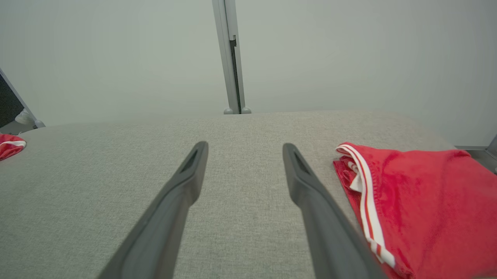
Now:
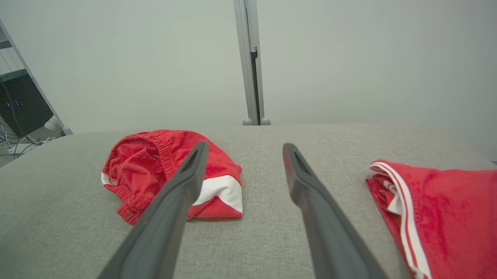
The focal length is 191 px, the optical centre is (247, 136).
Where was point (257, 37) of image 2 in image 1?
[235, 25]
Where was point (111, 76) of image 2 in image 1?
[84, 66]
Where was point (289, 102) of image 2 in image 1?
[269, 92]
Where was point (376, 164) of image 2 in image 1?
[342, 146]
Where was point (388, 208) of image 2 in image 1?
[350, 187]
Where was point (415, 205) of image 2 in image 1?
[375, 183]
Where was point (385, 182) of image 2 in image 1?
[349, 163]
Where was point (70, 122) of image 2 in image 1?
[42, 115]
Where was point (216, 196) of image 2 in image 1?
hidden
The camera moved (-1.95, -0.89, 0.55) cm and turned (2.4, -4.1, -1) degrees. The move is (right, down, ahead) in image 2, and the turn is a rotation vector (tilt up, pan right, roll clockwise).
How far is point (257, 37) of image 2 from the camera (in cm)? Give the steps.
In image 1: (235, 25)
Lens distortion: small
With the camera's turn undone = (235, 25) rotated by (-2.4, 4.1, 1) degrees = (251, 36)
Shift in x = 251 - 257 = -6 px, too small to triangulate
Depth by eye ≈ 60.4 cm
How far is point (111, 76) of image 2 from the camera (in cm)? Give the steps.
In image 1: (84, 66)
Lens distortion: too large to triangulate
Depth by eye ≈ 75.9 cm
